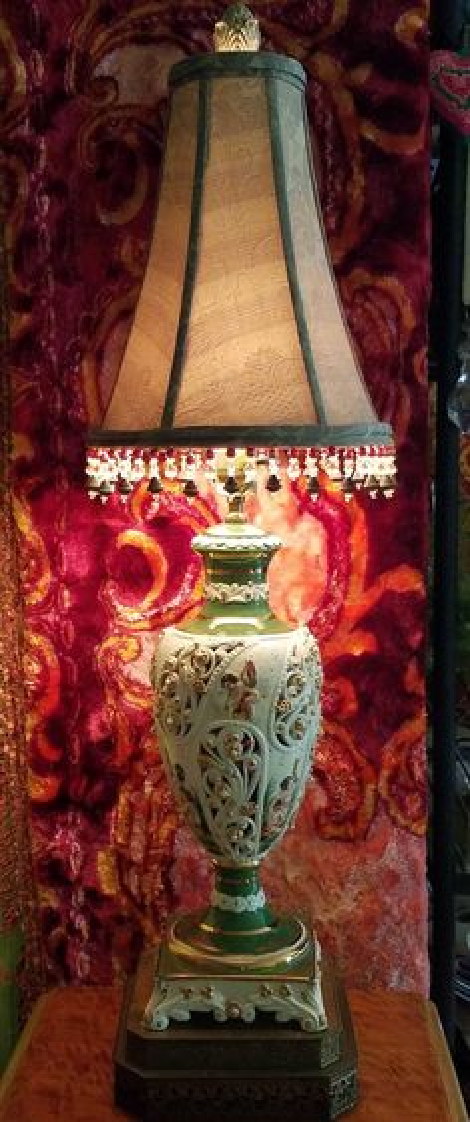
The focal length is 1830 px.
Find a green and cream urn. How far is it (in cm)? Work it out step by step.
Position in the image: (237, 788)
Opposite edges: (237, 518), (237, 1015)
Span in pixels = 1015 − 518 = 497 px
Real span ≈ 41.4 cm
Distance = focal length × real span ÷ span in pixels = 1830 × 41.4 ÷ 497 = 152.4 cm
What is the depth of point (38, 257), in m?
1.70
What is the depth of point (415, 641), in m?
1.72
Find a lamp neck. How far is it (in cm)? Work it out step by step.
Position in the image: (235, 567)
Opposite edges: (234, 516), (237, 615)
Span in pixels = √((237 − 234)² + (615 − 516)²) = 99 px
Real span ≈ 8.3 cm
Distance = focal length × real span ÷ span in pixels = 1830 × 8.3 ÷ 99 = 153.4 cm
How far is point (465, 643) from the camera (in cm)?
177.7
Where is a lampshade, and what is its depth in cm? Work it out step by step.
Position in the image: (241, 293)
Opposite edges: (234, 54), (249, 448)
Span in pixels = √((249 − 234)² + (448 − 54)²) = 394 px
Real span ≈ 30.2 cm
Distance = focal length × real span ÷ span in pixels = 1830 × 30.2 ÷ 394 = 140.3 cm
